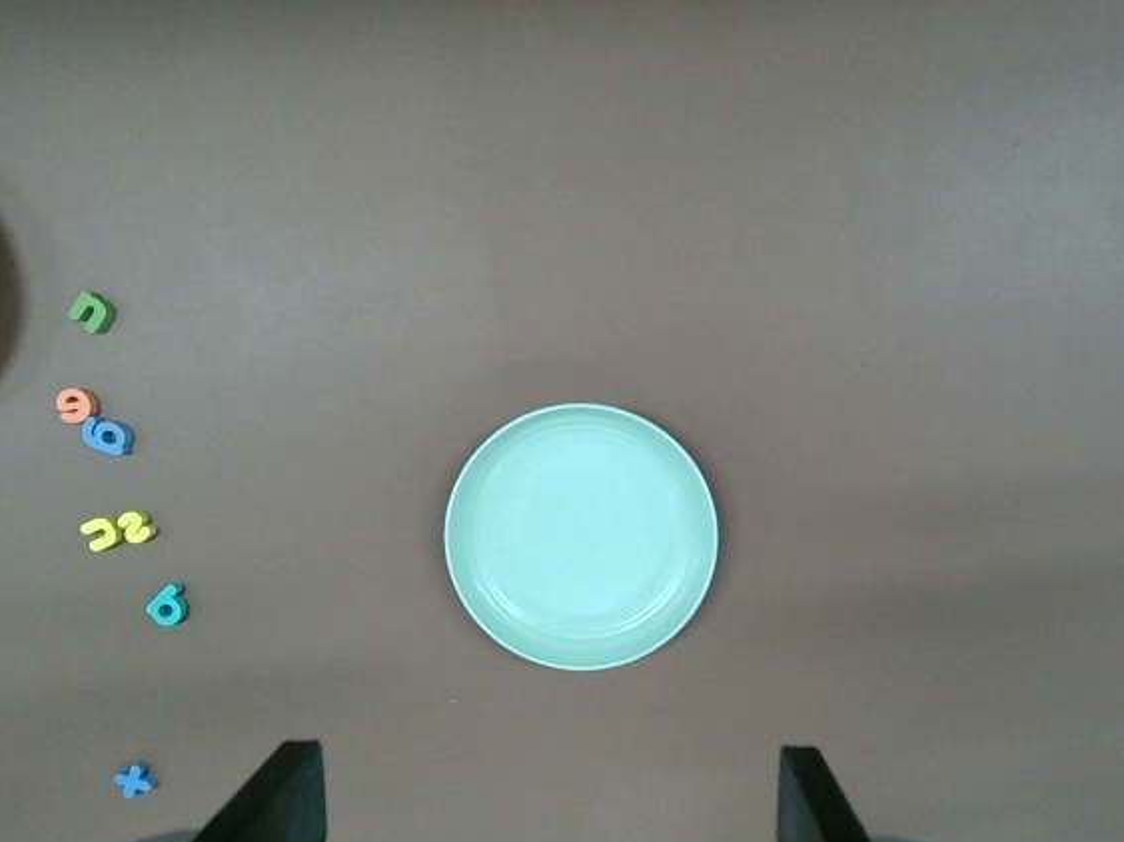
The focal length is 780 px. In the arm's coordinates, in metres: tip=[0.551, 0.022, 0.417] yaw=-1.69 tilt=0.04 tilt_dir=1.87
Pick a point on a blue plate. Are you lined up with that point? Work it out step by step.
Blue plate: pixel (579, 517)
Going straight down, the gripper lands at: (609, 488)
Error right in the image ≈ -0.023 m
Error up in the image ≈ -0.022 m
Image right, in the arm's axes = (cos(yaw), sin(yaw)) = (cos(-1.69), sin(-1.69)) = (-0.119, -0.993)
Image up, in the arm's axes = (-sin(yaw), cos(yaw)) = (0.993, -0.119)
Move = error right × image right + error up × image up = -0.023 × (-0.119, -0.993) + (-0.022) × (0.993, -0.119) = (-0.019, 0.025) m
New position = tip + move = (0.551, 0.022) + (-0.019, 0.025) = (0.532, 0.047) m
Length of the move = √((-0.019)² + 0.025²) = 0.031 m
Lined up (within 0.02 m)? 0.031 ≥ 0.02, so no
